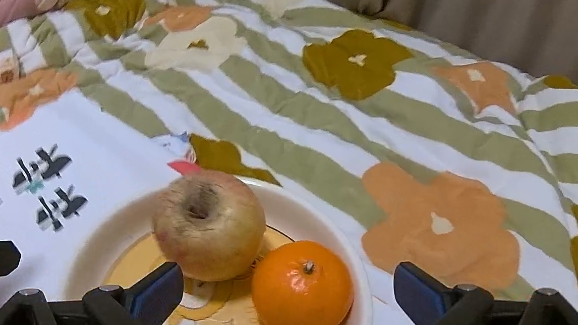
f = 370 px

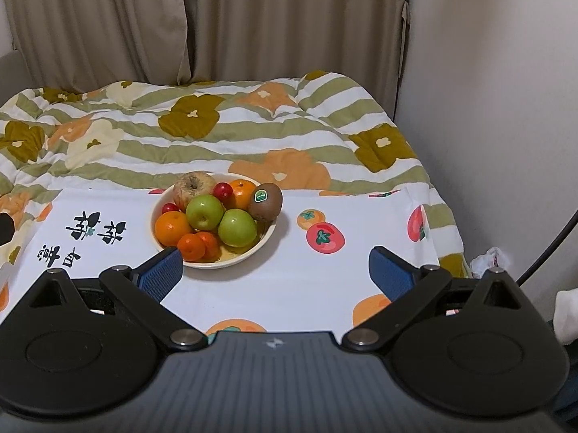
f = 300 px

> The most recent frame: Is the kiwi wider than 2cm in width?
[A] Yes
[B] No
A
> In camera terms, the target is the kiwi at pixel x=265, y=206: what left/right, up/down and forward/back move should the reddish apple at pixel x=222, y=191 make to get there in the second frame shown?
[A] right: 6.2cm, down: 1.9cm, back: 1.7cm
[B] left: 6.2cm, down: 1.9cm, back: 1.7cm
A
